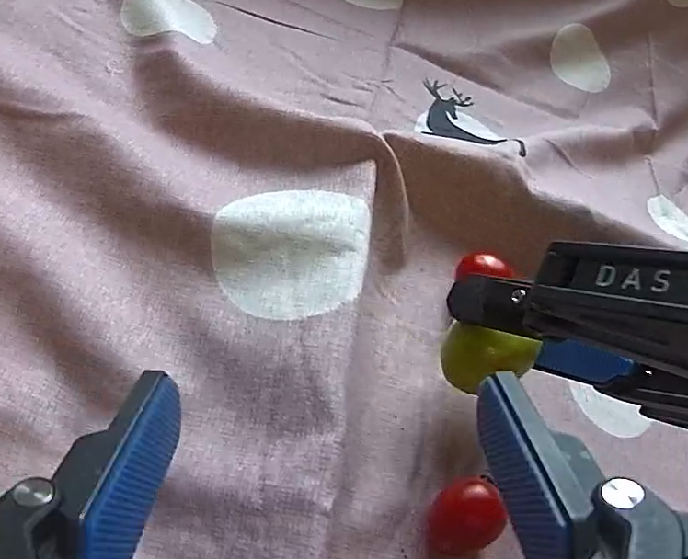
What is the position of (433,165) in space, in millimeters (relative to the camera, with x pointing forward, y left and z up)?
(277, -45, 57)

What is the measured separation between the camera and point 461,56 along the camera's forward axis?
15.43 inches

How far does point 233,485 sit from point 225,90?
18.3 centimetres

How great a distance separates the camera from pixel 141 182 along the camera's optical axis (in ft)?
0.721

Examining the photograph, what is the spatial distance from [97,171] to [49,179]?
0.075ft

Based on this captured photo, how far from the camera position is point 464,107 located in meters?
0.367

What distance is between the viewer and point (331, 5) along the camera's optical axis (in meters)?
0.385

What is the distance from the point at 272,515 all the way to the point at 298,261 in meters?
0.098

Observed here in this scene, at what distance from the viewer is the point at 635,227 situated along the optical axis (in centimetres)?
30.6

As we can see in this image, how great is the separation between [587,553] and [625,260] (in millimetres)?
80

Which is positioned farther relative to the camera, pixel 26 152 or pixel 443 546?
pixel 26 152

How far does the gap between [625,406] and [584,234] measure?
97mm

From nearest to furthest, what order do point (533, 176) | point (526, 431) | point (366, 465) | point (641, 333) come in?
point (526, 431) → point (641, 333) → point (366, 465) → point (533, 176)

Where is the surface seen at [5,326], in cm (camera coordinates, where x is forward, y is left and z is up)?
(17.9, 12.3, -1.9)

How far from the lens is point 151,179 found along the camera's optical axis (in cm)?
22.1

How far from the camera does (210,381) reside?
19.0cm

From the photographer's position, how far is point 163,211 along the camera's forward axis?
21.7cm

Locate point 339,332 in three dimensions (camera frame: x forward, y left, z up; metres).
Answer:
(0.196, 0.001, -0.018)

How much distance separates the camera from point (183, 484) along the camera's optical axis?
16.5 centimetres

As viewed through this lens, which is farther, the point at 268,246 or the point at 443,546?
the point at 268,246

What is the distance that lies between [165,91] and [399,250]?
14.1cm

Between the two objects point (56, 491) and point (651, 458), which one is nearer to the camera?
point (56, 491)

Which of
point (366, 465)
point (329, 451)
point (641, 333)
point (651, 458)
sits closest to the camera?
point (641, 333)
